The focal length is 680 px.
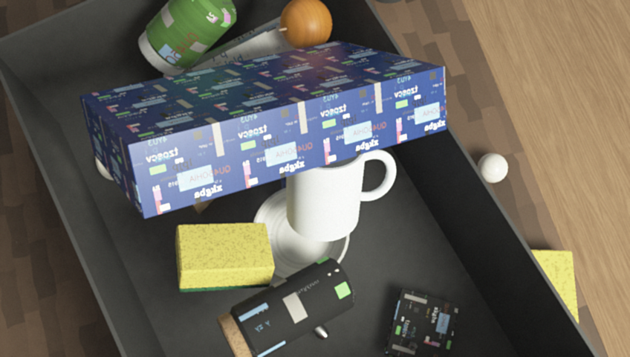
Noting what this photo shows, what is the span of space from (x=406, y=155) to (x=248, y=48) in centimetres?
24.8

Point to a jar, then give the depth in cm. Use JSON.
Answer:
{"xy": [287, 309], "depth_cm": 68.7}

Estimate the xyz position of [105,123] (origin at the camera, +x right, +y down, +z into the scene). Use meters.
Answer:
(-0.174, -0.045, 0.561)

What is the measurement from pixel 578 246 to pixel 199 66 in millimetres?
1392

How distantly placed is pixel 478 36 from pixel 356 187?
4.934 ft

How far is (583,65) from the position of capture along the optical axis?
6.669 ft

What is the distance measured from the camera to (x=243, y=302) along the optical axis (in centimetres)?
70.2

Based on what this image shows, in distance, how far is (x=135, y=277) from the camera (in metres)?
0.88

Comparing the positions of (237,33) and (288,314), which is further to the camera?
(237,33)

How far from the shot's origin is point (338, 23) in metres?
0.90

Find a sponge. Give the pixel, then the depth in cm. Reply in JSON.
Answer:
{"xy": [223, 256], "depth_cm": 71.5}

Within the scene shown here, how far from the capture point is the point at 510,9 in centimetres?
209.0

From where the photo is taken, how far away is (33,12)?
1004 millimetres

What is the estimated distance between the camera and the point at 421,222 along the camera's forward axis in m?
0.91

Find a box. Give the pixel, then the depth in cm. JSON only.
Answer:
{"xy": [258, 120], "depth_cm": 54.5}

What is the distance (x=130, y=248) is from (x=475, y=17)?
1.51 m

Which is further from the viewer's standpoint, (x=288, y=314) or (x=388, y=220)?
(x=388, y=220)

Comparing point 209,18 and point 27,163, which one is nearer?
point 209,18

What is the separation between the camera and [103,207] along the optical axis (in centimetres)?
91.0

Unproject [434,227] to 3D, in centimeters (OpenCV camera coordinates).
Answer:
(16.0, 6.6, 90.6)
